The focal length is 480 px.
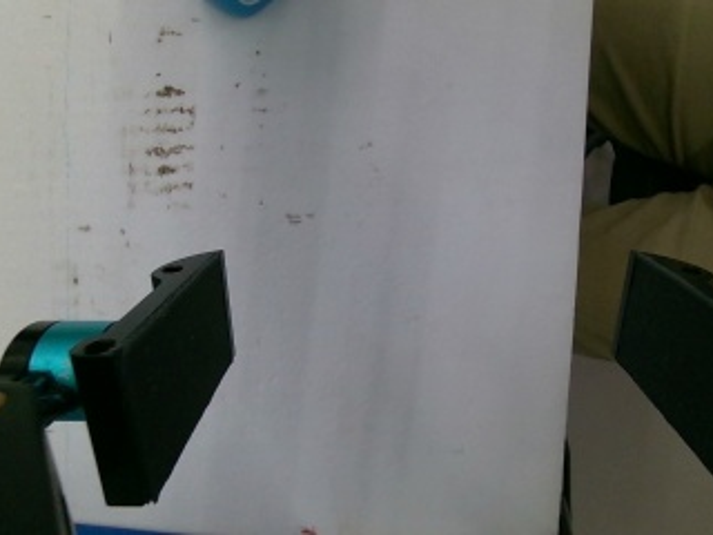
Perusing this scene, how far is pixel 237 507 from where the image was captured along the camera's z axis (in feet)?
0.95

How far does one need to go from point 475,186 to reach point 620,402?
2.440ft

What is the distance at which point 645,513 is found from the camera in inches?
33.29

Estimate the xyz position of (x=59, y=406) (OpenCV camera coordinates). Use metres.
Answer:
(-0.044, 0.021, 0.073)

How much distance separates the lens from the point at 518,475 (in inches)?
10.74

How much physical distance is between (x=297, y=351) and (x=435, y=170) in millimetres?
130

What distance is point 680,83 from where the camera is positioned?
0.38 metres

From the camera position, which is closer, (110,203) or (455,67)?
(455,67)

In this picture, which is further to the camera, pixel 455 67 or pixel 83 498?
pixel 83 498

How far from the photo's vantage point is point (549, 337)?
0.27 metres

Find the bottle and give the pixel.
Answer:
(239,7)

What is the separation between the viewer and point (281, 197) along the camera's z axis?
0.28 metres

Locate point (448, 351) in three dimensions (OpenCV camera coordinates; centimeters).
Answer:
(5.3, 4.8, 27.3)

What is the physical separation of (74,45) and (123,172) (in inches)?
3.10

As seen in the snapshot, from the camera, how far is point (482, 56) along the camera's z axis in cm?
26.3

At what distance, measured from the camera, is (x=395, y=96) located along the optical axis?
0.27m

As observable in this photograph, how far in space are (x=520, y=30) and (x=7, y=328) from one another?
345 mm
